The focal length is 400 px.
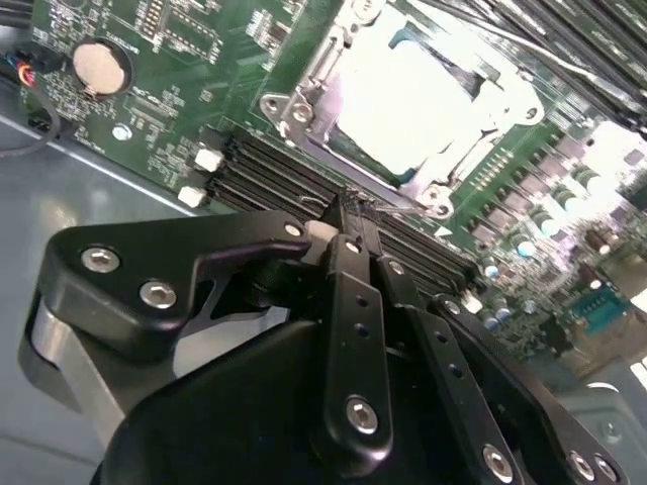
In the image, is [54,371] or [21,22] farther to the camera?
[21,22]

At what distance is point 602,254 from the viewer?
0.667ft

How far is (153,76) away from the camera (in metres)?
0.17

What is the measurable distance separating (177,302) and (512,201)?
0.532 feet

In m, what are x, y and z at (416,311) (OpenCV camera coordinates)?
(0.024, 0.018, 0.100)

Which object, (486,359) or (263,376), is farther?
(486,359)

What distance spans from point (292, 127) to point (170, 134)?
0.06 m

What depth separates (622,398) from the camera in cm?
19.2

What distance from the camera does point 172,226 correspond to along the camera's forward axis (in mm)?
87

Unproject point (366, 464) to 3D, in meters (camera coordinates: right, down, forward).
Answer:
(0.007, 0.033, 0.058)

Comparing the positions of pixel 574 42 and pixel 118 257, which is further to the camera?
pixel 574 42

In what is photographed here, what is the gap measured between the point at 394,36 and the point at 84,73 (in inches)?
4.87

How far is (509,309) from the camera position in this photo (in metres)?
0.22

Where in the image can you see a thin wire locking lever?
(389, 206)

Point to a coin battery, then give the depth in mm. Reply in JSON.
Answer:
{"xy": [99, 65], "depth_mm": 158}

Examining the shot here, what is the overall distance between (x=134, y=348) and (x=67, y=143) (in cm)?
15.4

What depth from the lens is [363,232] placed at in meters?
0.14

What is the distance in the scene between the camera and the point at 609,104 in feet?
0.53

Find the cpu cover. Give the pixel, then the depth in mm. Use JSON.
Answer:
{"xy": [303, 101], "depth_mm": 164}

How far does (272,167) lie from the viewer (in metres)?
0.18
